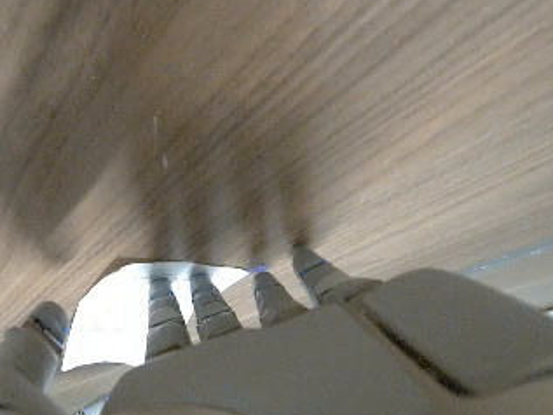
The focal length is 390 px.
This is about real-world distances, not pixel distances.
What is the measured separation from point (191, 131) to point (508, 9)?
7.8cm

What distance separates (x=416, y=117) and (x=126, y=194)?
0.310 feet

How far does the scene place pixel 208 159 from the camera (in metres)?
0.127

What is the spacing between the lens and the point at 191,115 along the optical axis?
10.9cm

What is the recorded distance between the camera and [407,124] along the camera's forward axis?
140 millimetres

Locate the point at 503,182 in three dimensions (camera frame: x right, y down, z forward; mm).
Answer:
(85, -8, 191)

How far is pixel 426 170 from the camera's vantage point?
16.7cm

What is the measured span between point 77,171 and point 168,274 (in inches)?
2.91

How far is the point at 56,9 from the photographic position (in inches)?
2.87

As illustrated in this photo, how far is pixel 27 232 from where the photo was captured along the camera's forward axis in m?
0.134

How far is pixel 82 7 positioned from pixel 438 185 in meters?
0.148

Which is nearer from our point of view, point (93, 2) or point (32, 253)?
point (93, 2)

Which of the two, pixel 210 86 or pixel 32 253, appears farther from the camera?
pixel 32 253

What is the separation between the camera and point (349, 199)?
0.172m

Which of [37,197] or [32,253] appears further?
[32,253]

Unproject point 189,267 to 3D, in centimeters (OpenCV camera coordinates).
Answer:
(-4.1, 2.6, 17.8)

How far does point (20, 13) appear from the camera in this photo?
7.1 centimetres
